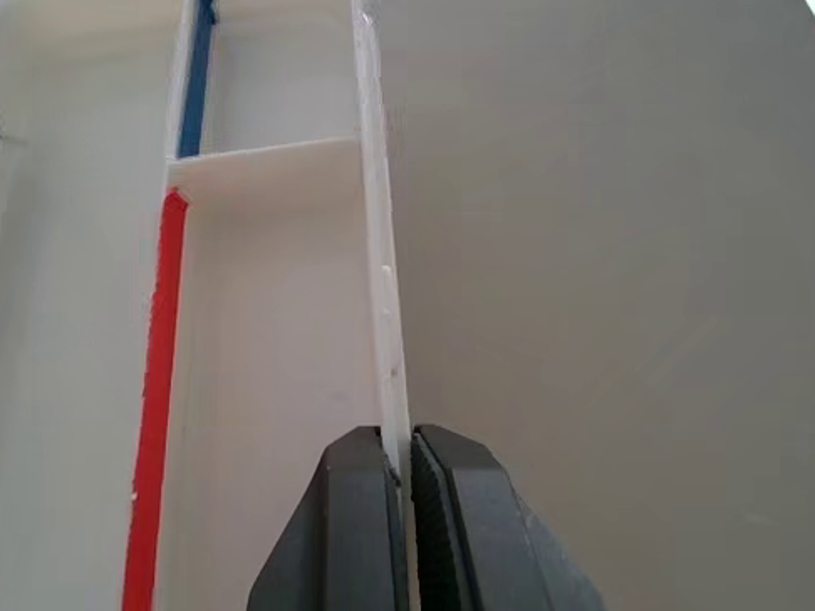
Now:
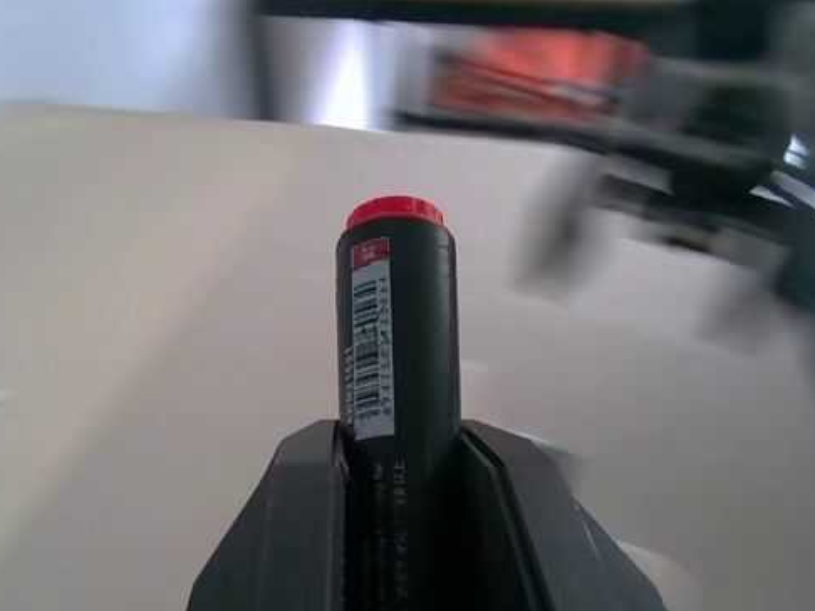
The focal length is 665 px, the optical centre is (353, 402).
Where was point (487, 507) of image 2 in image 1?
on the gripper
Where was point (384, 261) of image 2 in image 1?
moved
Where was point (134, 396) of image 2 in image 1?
out of view
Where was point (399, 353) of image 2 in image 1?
moved
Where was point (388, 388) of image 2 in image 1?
moved
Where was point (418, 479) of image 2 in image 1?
moved
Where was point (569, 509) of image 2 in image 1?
on the gripper
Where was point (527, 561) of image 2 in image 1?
on the gripper
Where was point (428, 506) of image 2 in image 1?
moved
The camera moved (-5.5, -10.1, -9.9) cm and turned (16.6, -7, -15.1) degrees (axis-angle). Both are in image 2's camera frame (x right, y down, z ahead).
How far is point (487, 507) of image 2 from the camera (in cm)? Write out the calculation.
In image 1: it moves with the camera, so can't triangulate
Estimated depth ~ 7.5 cm
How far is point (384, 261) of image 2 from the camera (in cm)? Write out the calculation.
In image 1: it moved, so can't triangulate
Estimated depth ~ 9.5 cm
